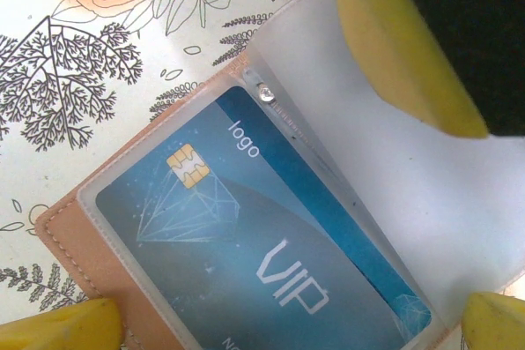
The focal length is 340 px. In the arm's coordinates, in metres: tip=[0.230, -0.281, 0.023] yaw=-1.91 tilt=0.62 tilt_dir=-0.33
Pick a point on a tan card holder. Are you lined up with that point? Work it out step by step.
Tan card holder: pixel (65, 240)
Spot straight below the gripper: (291, 313)
Error right in the picture ~ -0.066 m
Error up in the picture ~ 0.020 m
Picture right, in the arm's axes = (cos(yaw), sin(yaw)) = (cos(-1.91), sin(-1.91)) = (-0.333, -0.943)
Picture up, in the arm's axes = (-sin(yaw), cos(yaw)) = (0.943, -0.333)
Move = error right * picture right + error up * picture up = -0.066 * (-0.333, -0.943) + 0.020 * (0.943, -0.333) = (0.041, 0.056) m
Target = tip + move = (0.230, -0.281) + (0.041, 0.056) = (0.271, -0.225) m
Distance to move = sqrt(0.041**2 + 0.056**2) = 0.069 m
Lined up (within 0.02 m)? 0.069 >= 0.02, so no
